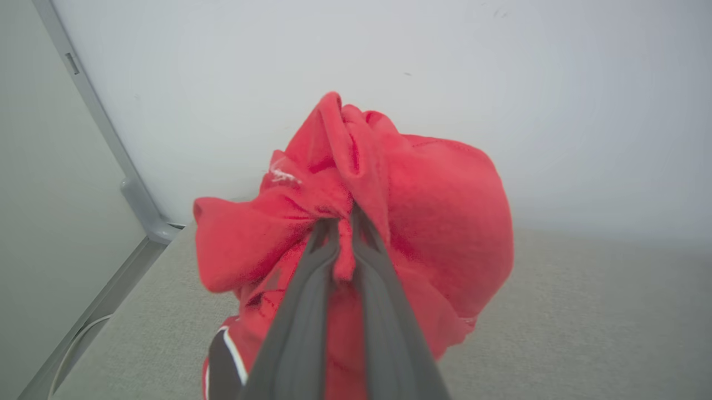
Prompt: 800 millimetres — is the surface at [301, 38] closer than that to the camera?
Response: yes

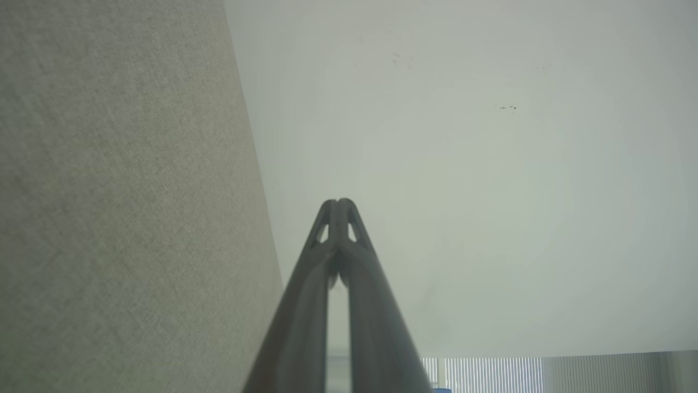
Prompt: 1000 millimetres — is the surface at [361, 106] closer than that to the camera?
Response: yes

